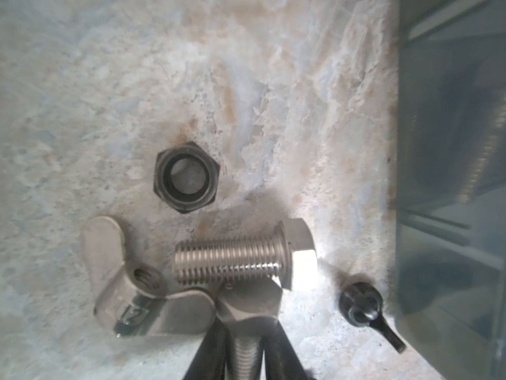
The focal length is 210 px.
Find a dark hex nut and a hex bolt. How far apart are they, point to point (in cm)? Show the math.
Dark hex nut: at (186, 202), depth ≈ 7.2 cm
Hex bolt: at (281, 255), depth ≈ 7.5 cm
Offset in the image plane ≈ 3.7 cm
Depth offset = 7.5 - 7.2 = 0.3 cm
Straight-line distance = √(offset in the image plane² + depth offset²) = √(3.7² + 0.3²) = 3.7 cm
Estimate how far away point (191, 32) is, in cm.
7.3
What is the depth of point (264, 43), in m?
0.078
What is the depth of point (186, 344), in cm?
9.6
